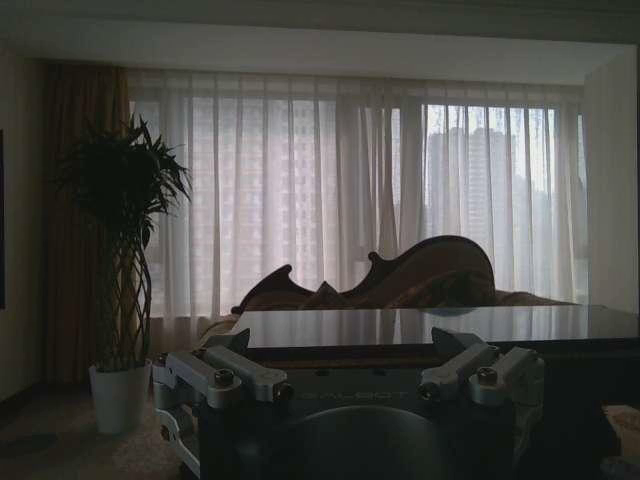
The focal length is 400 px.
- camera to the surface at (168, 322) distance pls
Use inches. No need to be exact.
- Depth: 115 inches.
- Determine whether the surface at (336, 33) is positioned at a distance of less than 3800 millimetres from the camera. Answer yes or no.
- Yes.
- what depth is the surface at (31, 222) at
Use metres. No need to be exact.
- I'd estimate 2.56 metres.
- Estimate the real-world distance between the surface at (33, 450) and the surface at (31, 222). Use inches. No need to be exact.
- approx 56 inches
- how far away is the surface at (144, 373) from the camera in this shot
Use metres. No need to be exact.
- 2.12 metres from the camera.
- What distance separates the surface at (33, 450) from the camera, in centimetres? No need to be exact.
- Roughly 192 centimetres.
